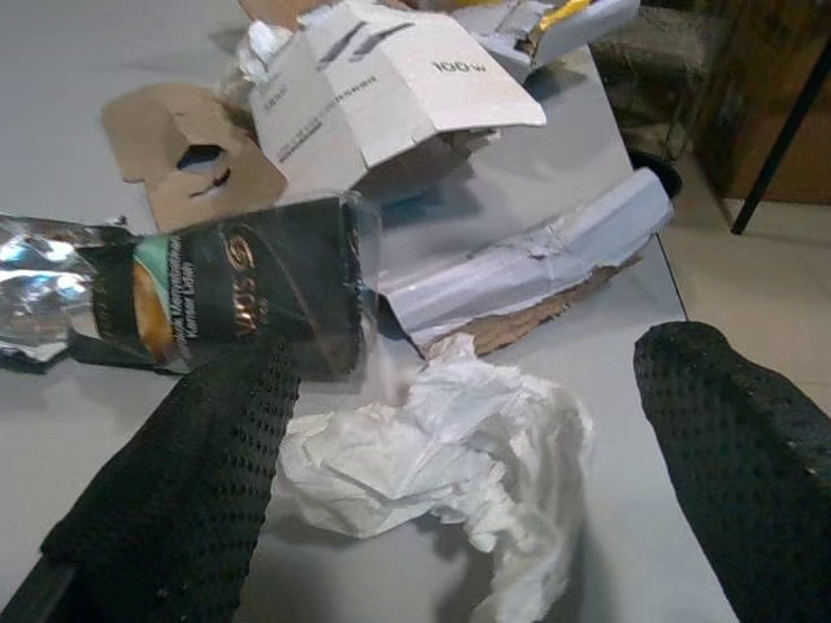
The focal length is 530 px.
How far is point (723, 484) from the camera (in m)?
0.071
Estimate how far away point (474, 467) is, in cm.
10.7
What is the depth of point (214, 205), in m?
0.209
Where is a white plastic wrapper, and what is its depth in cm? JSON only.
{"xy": [486, 447], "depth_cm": 10.9}
